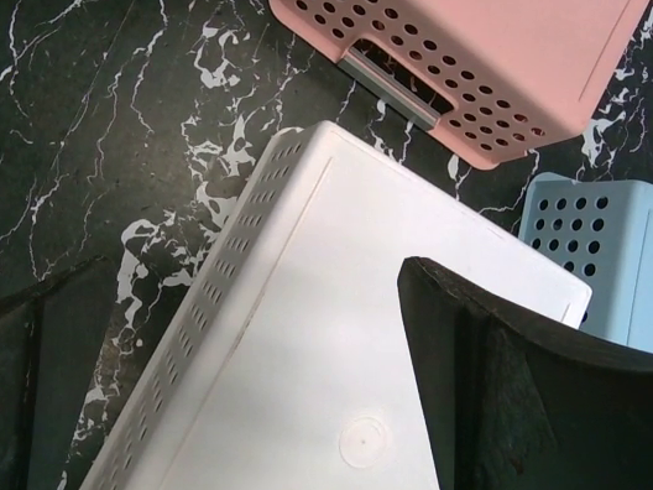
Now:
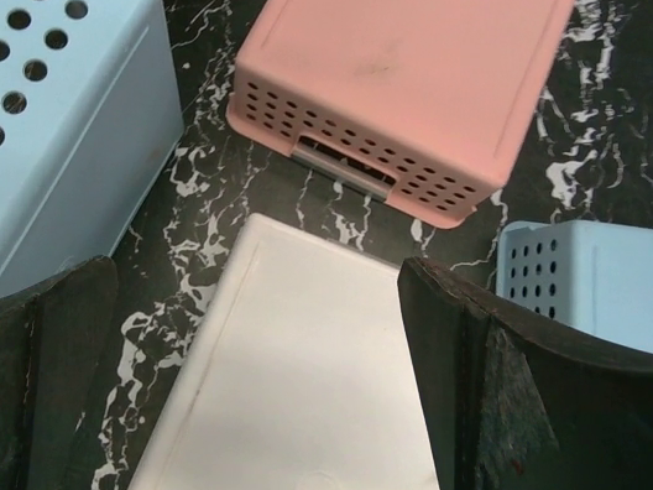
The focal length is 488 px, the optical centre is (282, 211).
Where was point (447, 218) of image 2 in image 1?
[486, 159]
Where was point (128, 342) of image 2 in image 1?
[128, 253]
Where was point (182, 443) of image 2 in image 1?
[223, 380]
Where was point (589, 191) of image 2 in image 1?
[613, 152]
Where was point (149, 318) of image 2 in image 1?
[155, 228]
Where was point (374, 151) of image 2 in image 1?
[446, 71]
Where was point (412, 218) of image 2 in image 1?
[451, 153]
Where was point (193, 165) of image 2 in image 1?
[223, 51]
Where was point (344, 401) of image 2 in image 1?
[401, 344]
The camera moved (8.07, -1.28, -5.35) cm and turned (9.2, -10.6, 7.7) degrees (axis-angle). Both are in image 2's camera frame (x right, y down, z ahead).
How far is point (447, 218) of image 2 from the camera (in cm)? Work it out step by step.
In image 1: (486, 159)
Lens distortion: small
With the camera's turn undone = (486, 159) rotated by (-9.2, 10.6, -7.7) degrees = (595, 201)
Parallax in x = 595 - 447 = 148 px
Pixels from centre = 595 - 282 = 313 px
Depth = (focal length × move right - pixels from centre × move ahead) / parallax = (488 × 8.07 - 313 × (-5.35)) / 148 = (3938.16 - (-1674.55)) / 148 = 5612.71 / 148 = 37.9 cm
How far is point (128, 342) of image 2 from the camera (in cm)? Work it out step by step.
In image 1: (128, 253)
Lens distortion: small
With the camera's turn undone = (128, 253) rotated by (-9.2, 10.6, -7.7) degrees = (232, 345)
Parallax in x = 232 - 128 = 104 px
Pixels from centre = 232 - 282 = -50 px
Depth = (focal length × move right - pixels from centre × move ahead) / parallax = (488 × 8.07 - (-50) × (-5.35)) / 104 = (3938.16 - 267.5) / 104 = 3670.66 / 104 = 35.3 cm
